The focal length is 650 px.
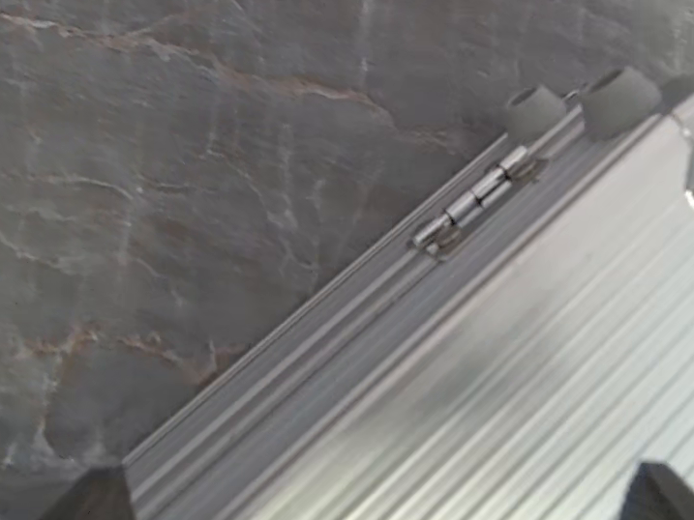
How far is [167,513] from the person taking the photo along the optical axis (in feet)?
0.39

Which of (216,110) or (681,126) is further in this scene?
(216,110)

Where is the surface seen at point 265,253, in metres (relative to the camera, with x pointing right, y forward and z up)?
(-0.020, 0.163, 0.003)

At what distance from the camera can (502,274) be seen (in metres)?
0.12

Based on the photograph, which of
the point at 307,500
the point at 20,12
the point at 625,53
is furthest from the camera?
the point at 625,53

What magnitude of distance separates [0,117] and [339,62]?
7.9 cm

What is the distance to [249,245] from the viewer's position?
0.531ft

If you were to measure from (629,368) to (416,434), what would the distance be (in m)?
0.05

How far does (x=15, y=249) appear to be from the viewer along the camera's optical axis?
0.15 metres

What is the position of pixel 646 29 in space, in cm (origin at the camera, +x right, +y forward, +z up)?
(8.8, 18.2, 6.4)

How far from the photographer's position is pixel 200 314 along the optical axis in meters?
0.16

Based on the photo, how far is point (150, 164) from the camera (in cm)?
15.3

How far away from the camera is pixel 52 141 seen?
0.15 meters

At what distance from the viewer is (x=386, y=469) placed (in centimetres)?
11.8

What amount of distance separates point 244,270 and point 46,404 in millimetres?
51

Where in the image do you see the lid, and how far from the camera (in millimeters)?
(530, 471), 126 millimeters

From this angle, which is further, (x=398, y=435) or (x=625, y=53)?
(x=625, y=53)
